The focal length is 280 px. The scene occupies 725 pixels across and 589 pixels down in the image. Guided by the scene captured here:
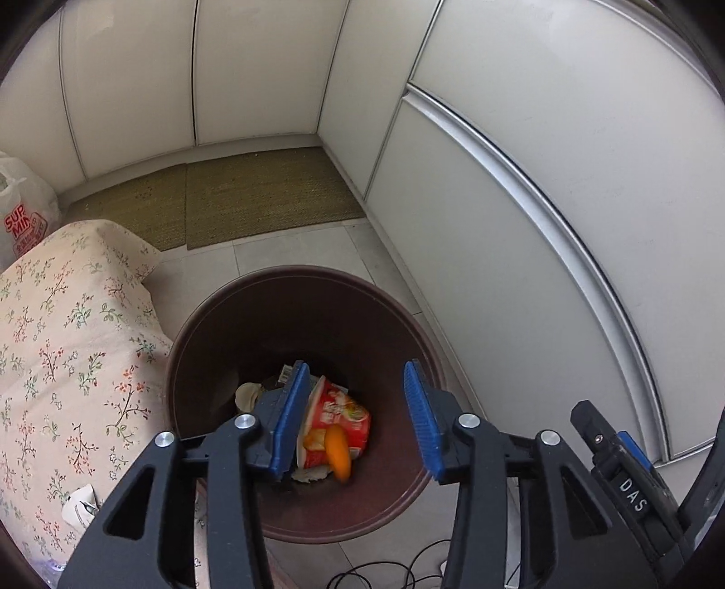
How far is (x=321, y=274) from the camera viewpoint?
282 mm

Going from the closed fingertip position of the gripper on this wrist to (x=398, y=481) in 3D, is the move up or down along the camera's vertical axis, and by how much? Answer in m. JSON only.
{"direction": "down", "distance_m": 0.137}

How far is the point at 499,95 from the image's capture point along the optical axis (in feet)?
0.863

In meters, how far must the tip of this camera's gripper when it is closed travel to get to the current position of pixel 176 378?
0.171

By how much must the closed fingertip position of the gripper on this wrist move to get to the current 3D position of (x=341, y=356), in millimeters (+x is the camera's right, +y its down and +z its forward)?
(-23, 47, 265)

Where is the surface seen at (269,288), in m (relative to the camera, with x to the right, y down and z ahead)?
(-0.090, -0.011, 0.275)

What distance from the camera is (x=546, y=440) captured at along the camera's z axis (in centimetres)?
6.2

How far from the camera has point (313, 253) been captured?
0.661 metres

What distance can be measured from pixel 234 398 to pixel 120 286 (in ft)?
0.761

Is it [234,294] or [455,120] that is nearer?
[234,294]

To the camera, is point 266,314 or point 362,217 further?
point 362,217

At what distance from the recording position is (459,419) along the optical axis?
77mm

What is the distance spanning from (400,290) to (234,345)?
44.6 centimetres

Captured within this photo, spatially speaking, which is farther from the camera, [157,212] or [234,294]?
[157,212]

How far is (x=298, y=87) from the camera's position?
2.106ft

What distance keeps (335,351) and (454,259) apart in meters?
0.243

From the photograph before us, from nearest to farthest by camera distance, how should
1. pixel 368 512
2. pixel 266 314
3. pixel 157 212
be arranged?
pixel 368 512, pixel 266 314, pixel 157 212

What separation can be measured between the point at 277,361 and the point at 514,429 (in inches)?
16.19

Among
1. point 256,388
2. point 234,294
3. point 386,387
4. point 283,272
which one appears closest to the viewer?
point 234,294

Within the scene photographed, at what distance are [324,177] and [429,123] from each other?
0.490 meters

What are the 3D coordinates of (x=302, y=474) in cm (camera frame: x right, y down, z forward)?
(-8.5, 26.9, 36.3)

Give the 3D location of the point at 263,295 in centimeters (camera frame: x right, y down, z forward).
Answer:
(-9.7, -0.5, 27.8)

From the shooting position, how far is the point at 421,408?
9.1 centimetres

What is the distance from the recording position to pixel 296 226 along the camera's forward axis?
689 millimetres

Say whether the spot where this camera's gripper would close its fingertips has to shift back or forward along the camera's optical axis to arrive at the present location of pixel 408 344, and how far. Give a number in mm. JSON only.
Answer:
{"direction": "forward", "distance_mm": 152}

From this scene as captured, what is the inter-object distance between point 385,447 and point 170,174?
3.080 ft

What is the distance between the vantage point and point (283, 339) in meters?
0.368
